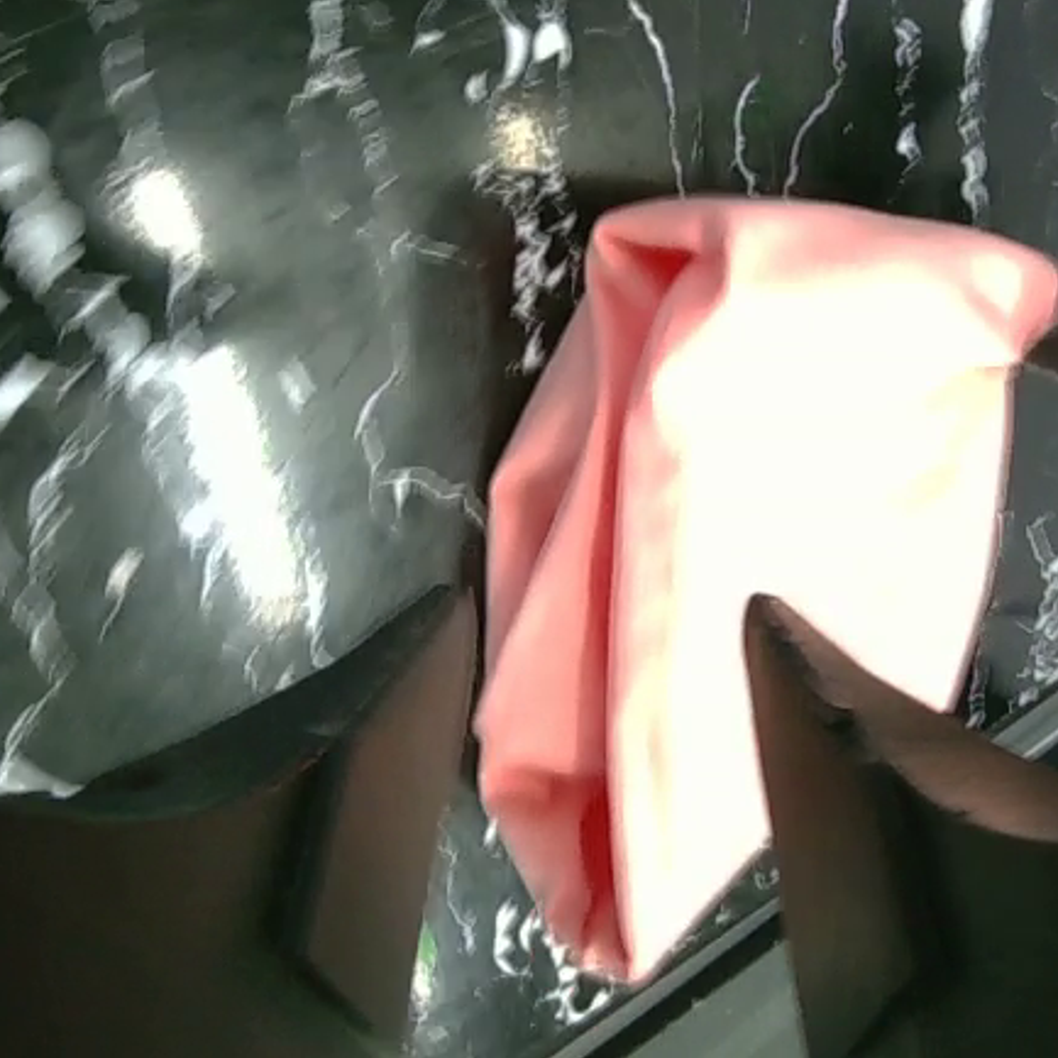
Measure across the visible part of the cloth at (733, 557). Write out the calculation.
Actual span ~ 22.2 cm
Endpoints: (631, 977), (820, 206)
Span in the image = sqrt((820 - 631)**2 + (977 - 206)**2) = 794 px
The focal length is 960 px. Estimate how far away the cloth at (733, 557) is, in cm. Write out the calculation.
Distance = focal length * actual span / span in the image = 960 * 22.2 / 794 = 26.8 cm
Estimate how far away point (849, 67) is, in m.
0.304
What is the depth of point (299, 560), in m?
0.248
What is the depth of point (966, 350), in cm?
32.5
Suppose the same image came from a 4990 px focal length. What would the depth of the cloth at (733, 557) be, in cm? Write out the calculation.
Distance = focal length * actual span / span in the image = 4990 * 22.2 / 794 = 139.5 cm
